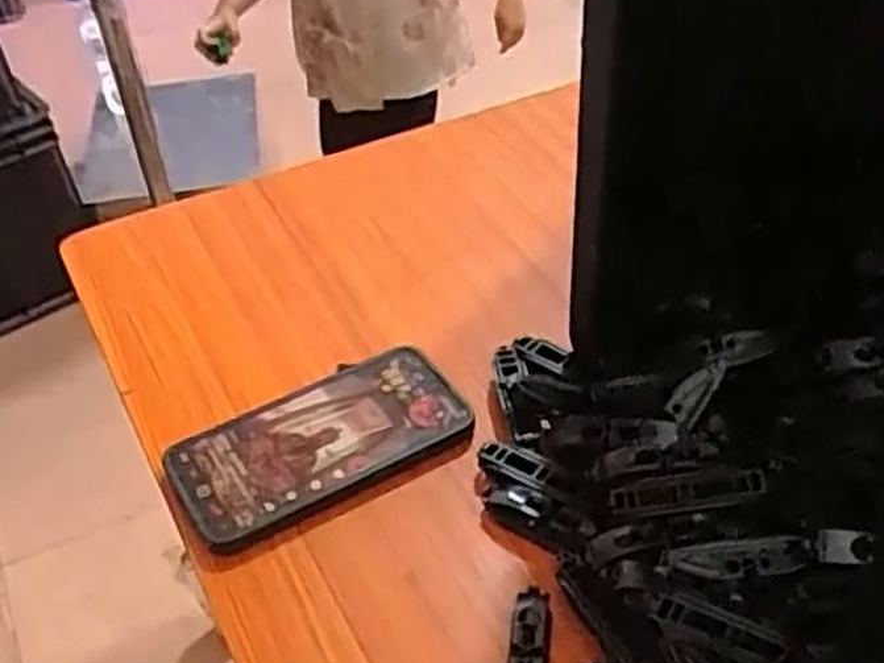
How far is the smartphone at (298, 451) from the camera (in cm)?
52.5
